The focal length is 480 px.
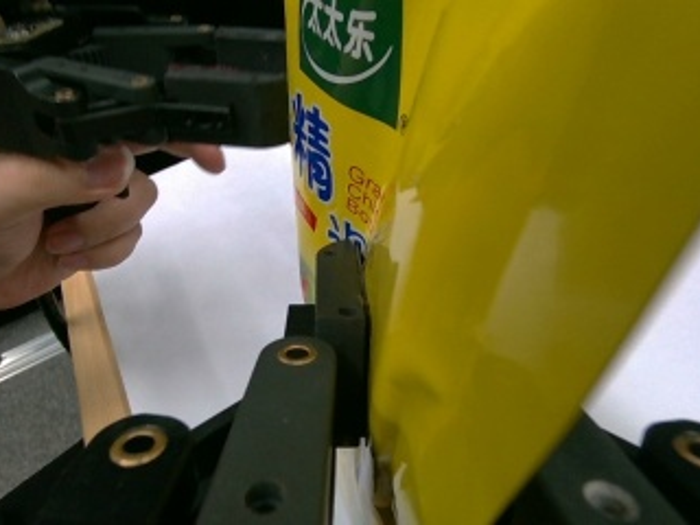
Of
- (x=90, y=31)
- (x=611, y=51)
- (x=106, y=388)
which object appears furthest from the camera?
(x=106, y=388)

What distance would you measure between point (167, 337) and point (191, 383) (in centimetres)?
4.1

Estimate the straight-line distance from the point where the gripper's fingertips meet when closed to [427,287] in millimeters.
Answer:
51

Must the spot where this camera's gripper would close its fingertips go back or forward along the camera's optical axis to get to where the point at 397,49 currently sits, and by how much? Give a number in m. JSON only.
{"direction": "back", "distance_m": 0.030}

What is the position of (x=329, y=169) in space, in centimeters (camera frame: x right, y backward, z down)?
(-0.5, -11.2, -2.2)

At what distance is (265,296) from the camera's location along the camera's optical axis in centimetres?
28.9

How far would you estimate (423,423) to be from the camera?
2.55 inches

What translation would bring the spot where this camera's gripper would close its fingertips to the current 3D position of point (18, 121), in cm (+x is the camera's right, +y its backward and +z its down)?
(-10.4, -2.6, -4.9)

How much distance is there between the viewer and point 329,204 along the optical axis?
0.120m

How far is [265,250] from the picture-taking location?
320mm

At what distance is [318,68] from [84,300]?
0.969 ft

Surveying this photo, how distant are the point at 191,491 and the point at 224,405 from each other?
0.188 m

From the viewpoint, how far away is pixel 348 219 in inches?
4.49

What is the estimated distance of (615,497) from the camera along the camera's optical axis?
0.172 ft

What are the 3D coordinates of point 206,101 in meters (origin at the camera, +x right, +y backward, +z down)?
(-0.045, -0.148, -0.051)

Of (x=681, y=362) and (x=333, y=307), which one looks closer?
(x=333, y=307)

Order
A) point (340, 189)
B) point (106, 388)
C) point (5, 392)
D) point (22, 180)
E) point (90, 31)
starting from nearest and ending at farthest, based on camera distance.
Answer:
point (340, 189) → point (22, 180) → point (90, 31) → point (106, 388) → point (5, 392)

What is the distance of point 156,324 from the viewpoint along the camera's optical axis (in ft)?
0.942

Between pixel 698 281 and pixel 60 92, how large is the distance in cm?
28.7

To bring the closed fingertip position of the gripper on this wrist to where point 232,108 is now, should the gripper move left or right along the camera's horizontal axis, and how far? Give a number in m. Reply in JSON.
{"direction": "left", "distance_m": 0.041}

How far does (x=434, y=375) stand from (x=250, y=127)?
11.5 cm

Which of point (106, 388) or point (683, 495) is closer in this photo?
point (683, 495)

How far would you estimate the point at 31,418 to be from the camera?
997 millimetres

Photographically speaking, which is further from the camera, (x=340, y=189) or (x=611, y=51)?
(x=340, y=189)

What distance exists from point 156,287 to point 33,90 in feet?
0.642

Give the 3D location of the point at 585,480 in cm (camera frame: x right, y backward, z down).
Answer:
(2.6, -5.5, 2.5)

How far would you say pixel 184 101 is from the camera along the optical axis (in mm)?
149
